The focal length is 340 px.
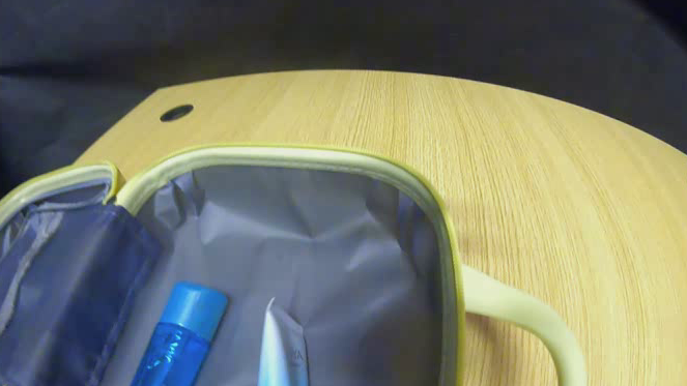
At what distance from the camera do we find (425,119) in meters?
0.392

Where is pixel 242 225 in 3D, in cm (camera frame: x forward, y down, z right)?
(25.5, 2.6, -7.6)

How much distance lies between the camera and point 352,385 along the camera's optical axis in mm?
165

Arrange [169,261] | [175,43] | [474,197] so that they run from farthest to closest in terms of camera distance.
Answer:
[175,43] → [474,197] → [169,261]

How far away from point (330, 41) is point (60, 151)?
1.787 feet

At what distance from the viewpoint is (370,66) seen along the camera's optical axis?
21.33 inches

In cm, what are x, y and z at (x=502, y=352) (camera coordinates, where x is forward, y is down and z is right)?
(18.8, 10.6, 11.2)

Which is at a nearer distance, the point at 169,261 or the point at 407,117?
the point at 169,261

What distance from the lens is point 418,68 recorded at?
52.5cm

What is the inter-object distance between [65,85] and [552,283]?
76.4cm

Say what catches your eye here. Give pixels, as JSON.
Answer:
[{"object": "dark blue zipped pocket", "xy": [50, 305]}, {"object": "white-to-blue tube", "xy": [280, 357]}, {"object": "clear blue bottle", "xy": [164, 378]}, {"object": "small suitcase", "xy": [288, 158]}]

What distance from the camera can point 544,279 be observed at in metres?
0.232

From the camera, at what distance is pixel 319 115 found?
0.421 m

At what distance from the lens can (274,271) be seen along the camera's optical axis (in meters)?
0.228

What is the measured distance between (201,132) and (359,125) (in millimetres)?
211

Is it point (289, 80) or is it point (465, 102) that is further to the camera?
point (289, 80)

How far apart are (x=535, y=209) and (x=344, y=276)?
0.199m

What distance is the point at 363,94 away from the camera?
1.492 ft
